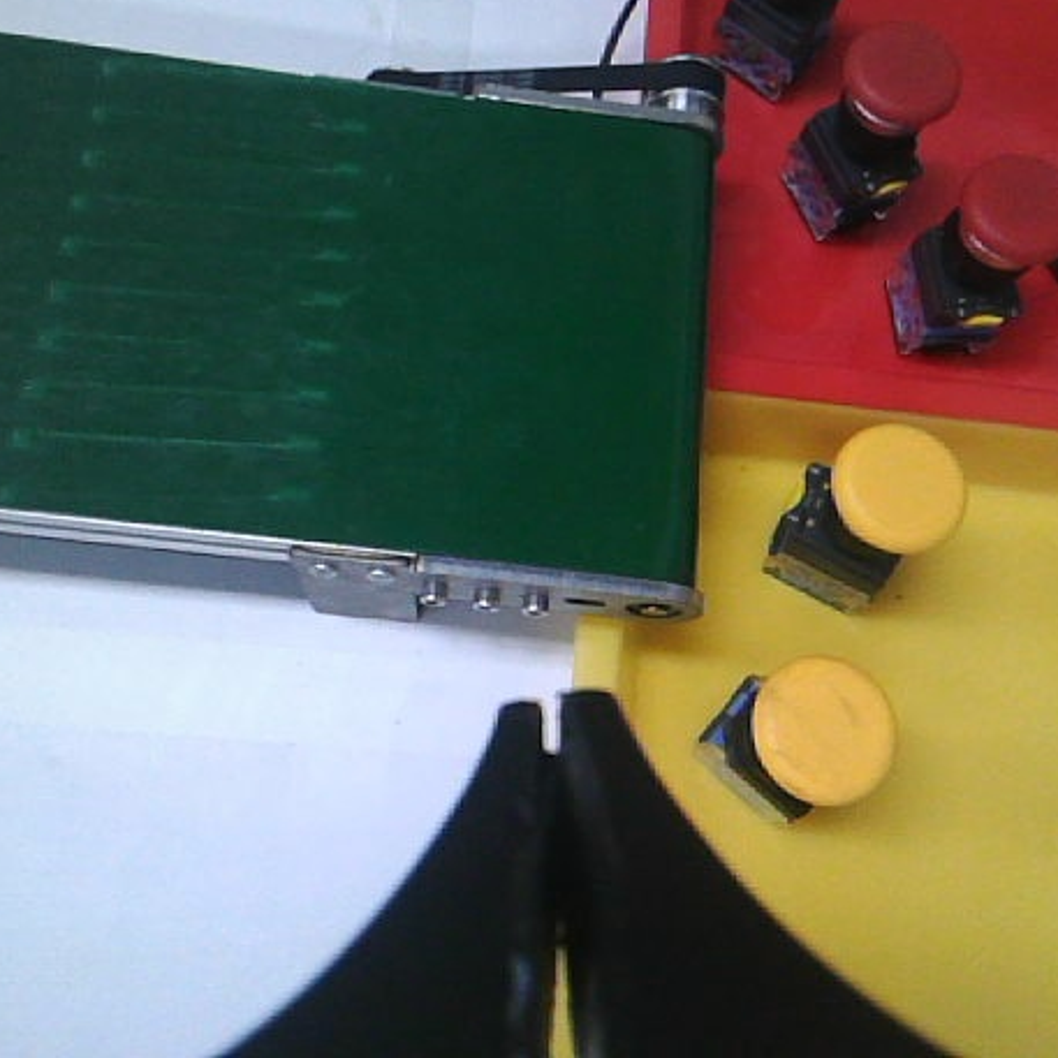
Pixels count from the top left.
Would tapping the yellow button at x=897, y=480 from the left move it closer to the middle of the image?
No.
To centre the yellow button at x=897, y=480 in view, should the wrist camera pan left or right?
Right.
